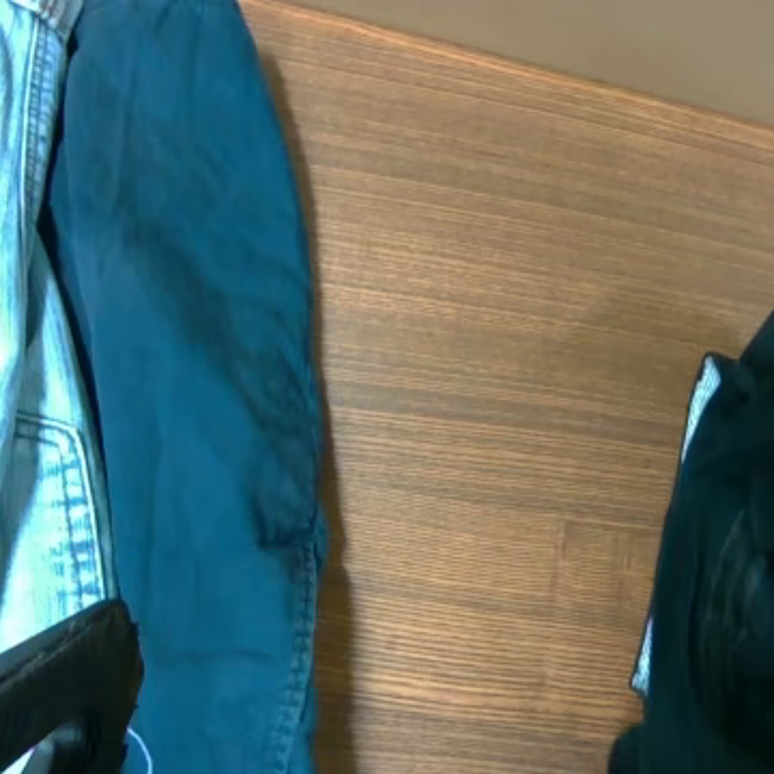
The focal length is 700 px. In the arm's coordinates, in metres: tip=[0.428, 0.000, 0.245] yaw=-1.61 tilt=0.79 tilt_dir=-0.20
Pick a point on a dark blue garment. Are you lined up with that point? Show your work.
Dark blue garment: at (173, 226)
Spot straight below the gripper: (393, 621)
Error right in the picture: about -0.116 m
Error up in the picture: about 0.177 m
Picture right, in the arm's axes = (cos(yaw), sin(yaw)) = (cos(-1.61), sin(-1.61)) = (-0.039, -0.999)
Picture up, in the arm's axes = (-sin(yaw), cos(yaw)) = (0.999, -0.039)
Move = error right * picture right + error up * picture up = -0.116 * (-0.039, -0.999) + 0.177 * (0.999, -0.039) = (0.181, 0.109) m
Goal = tip + move = (0.428, 0.000) + (0.181, 0.109) = (0.609, 0.109) m
Length of the move = sqrt(0.181^2 + 0.109^2) = 0.211 m
Lined up (within 0.02 m)? 0.211 >= 0.02, so no
